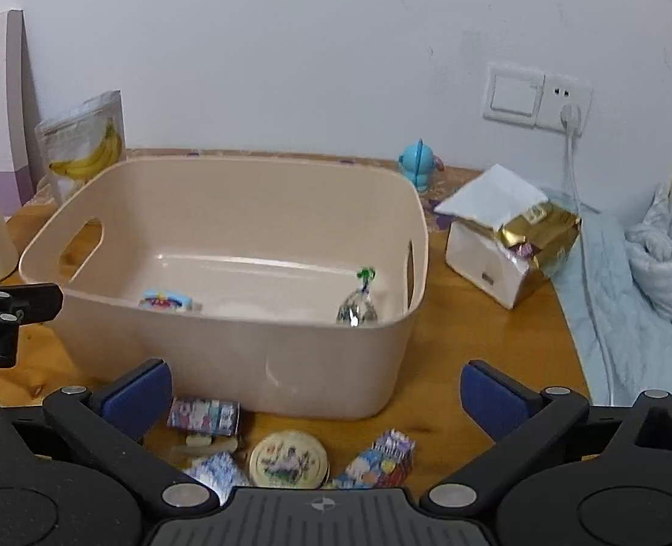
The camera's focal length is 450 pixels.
[request] Let me know whether the colorful packet seen at (381, 458) is farther from the camera than 10 cm. Answer yes or no.
[reply] Yes
[request] Out of the spot at pixel (249, 181) and the big tan bin seen at (230, 361), which is closer in?
[reply] The big tan bin seen at (230, 361)
[request] In terms of distance to the camera, which is greater: the striped packet seen at (204, 417) or the spot at pixel (56, 111)?
[reply] The spot at pixel (56, 111)
